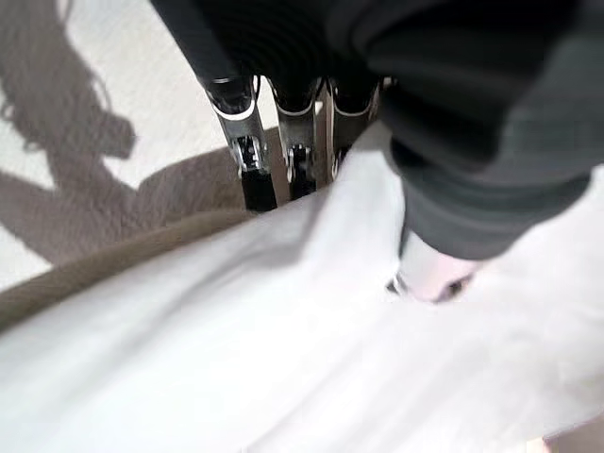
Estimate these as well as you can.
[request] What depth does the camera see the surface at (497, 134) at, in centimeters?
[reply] 5.4
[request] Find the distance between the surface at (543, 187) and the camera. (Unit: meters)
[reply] 0.068
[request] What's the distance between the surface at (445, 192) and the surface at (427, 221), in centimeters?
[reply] 1.6
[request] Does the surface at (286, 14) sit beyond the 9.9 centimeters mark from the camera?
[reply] no
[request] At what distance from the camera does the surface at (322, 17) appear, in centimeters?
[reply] 6.1
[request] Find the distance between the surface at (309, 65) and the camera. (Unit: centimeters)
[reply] 7.7
